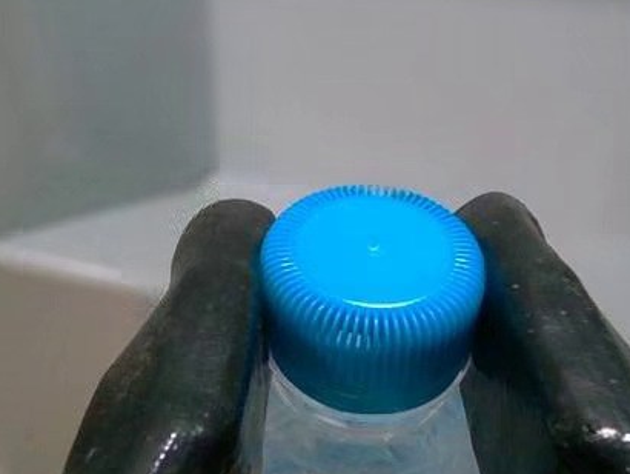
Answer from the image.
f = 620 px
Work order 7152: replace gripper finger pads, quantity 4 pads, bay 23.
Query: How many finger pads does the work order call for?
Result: The work order calls for 4 pads.
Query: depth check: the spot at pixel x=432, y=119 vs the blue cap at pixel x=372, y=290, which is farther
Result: spot at pixel x=432, y=119
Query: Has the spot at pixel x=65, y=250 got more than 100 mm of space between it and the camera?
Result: Yes
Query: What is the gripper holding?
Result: A clear bottle with a blue cap
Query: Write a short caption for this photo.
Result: Capped bottle between two black gripper fingers
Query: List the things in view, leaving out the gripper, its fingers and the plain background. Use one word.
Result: Bottle
